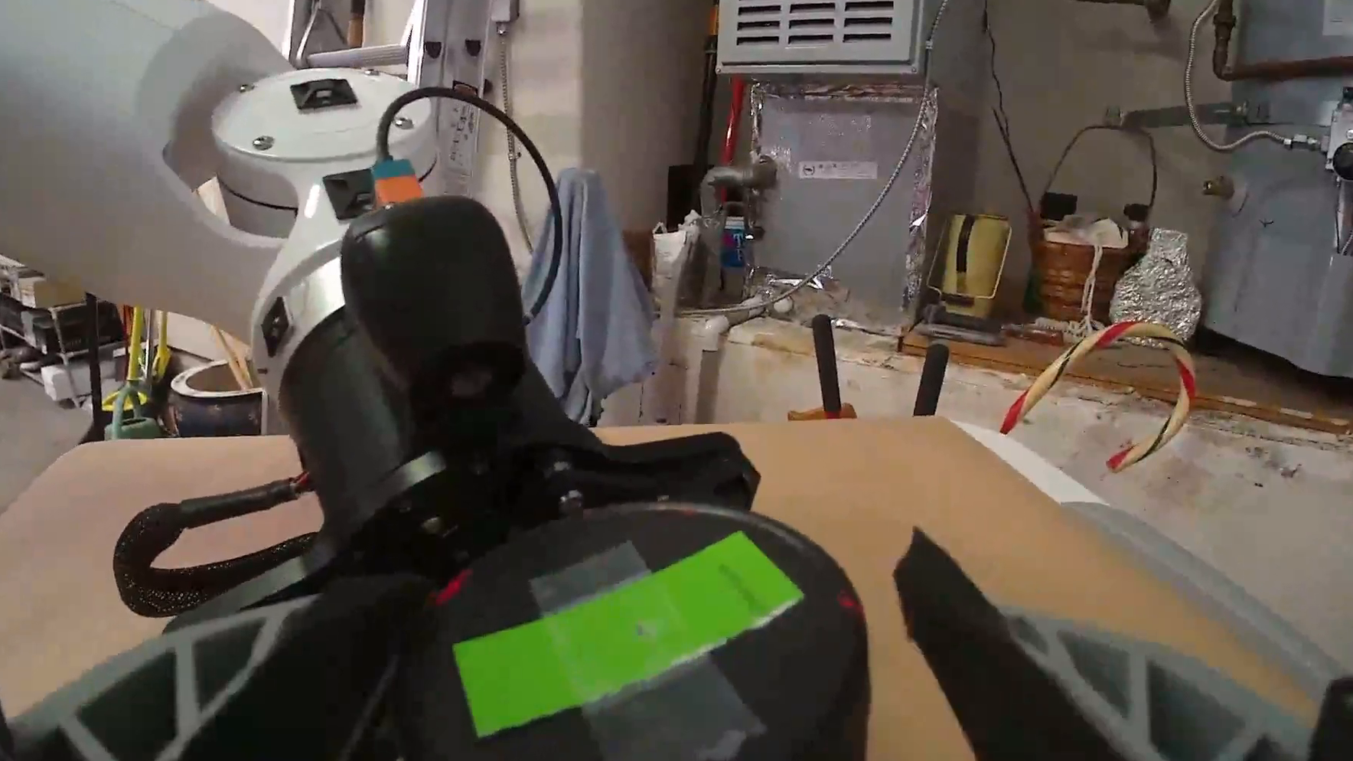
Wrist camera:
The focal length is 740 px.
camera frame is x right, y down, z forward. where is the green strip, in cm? (-0.4, 3.3, 9.9)
